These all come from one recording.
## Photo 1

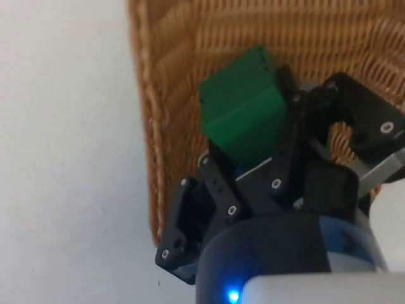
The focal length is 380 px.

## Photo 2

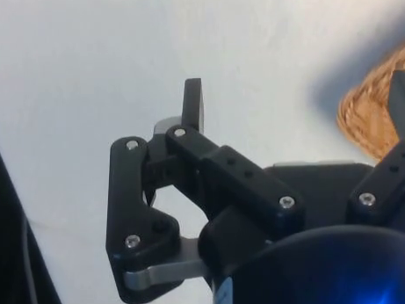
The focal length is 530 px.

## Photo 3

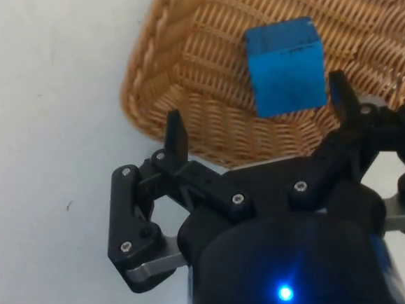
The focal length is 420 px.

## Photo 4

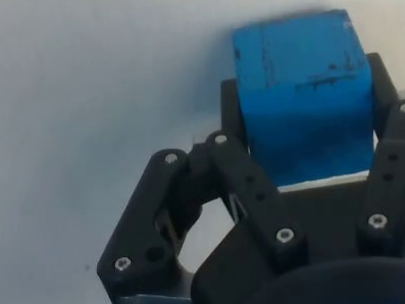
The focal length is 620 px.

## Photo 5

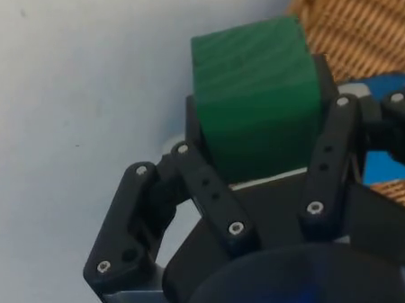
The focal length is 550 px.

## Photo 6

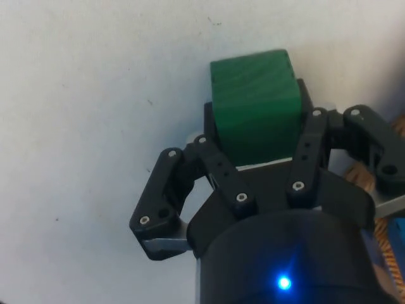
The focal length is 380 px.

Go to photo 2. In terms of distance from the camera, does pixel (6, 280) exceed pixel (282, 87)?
Yes.
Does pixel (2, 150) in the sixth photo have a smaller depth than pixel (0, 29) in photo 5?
Yes.
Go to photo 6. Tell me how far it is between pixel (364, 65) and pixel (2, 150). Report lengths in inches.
10.8
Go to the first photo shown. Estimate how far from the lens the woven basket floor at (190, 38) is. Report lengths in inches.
10.8
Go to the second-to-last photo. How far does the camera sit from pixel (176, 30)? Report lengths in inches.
14.2
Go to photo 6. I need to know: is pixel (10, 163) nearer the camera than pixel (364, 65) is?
No.
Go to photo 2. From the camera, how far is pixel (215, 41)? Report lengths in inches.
20.0
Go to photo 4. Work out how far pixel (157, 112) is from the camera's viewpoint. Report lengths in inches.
12.0
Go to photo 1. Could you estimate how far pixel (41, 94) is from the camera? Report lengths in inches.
12.8
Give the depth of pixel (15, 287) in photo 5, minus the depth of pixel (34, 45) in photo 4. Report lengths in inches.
10.3
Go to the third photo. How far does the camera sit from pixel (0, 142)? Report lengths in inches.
16.4
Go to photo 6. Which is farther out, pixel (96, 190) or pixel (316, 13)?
pixel (96, 190)
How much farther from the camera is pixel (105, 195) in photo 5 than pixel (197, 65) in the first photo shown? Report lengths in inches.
6.6
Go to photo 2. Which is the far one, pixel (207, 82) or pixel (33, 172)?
pixel (33, 172)
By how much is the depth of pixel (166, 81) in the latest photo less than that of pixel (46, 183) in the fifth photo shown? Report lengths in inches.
7.4
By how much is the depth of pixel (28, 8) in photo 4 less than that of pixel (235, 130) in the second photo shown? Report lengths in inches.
12.0
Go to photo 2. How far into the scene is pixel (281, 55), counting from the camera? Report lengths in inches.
20.3
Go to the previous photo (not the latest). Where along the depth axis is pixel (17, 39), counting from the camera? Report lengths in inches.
14.3
